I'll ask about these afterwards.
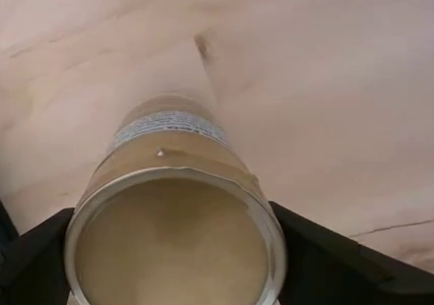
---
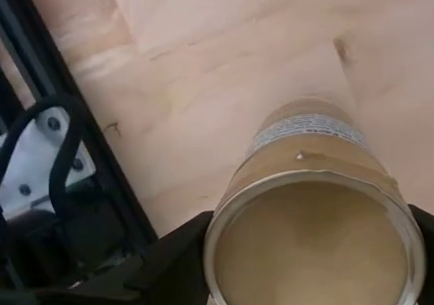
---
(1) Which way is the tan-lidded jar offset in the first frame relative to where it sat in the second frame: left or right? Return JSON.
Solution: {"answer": "left"}
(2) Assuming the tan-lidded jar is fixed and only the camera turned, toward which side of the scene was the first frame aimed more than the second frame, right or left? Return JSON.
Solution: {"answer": "right"}
